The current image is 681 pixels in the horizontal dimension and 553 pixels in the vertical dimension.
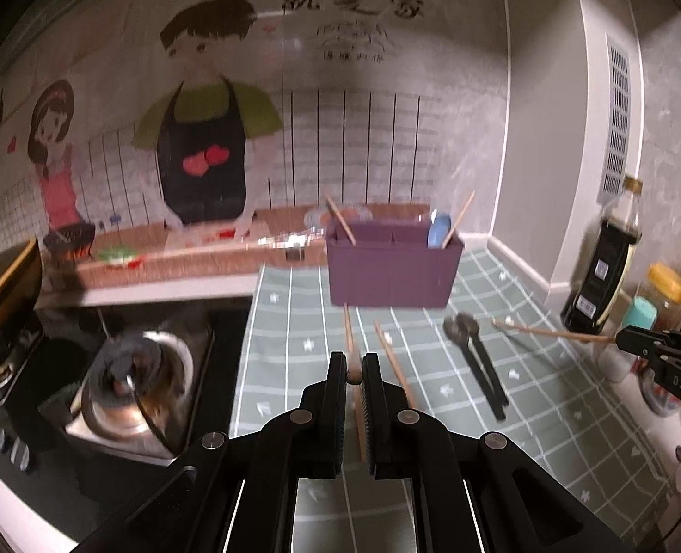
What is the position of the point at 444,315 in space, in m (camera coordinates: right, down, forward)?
(0.152, 0.056, 0.397)

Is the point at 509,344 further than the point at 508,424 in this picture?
Yes

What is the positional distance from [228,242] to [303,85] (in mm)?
297

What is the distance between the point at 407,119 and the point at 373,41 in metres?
0.148

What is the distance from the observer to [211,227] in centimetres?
46.3

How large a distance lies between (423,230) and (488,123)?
251 mm

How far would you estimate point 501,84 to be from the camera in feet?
1.215

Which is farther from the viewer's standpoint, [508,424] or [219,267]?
[219,267]

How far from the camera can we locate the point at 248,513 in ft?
0.124

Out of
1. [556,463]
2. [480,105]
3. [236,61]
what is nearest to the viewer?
[556,463]

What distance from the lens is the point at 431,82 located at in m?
0.373

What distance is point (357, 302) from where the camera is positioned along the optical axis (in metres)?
0.412

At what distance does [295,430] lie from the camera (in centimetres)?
6.6

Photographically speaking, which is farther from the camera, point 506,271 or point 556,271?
point 506,271

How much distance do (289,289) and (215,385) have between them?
0.665 ft

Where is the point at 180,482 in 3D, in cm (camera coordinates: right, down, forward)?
(-3.7, 4.6, 4.4)

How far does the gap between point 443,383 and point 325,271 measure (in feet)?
0.933

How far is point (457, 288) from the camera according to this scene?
1.496 ft

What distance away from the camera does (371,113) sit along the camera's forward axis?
39.8 cm

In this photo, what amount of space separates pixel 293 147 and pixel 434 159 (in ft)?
0.782

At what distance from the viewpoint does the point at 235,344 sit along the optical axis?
1.123 feet

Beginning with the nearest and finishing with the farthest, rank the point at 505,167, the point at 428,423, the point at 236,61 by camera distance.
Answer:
the point at 428,423
the point at 236,61
the point at 505,167

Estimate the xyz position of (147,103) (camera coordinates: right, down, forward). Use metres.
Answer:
(-0.328, -0.293, 0.329)
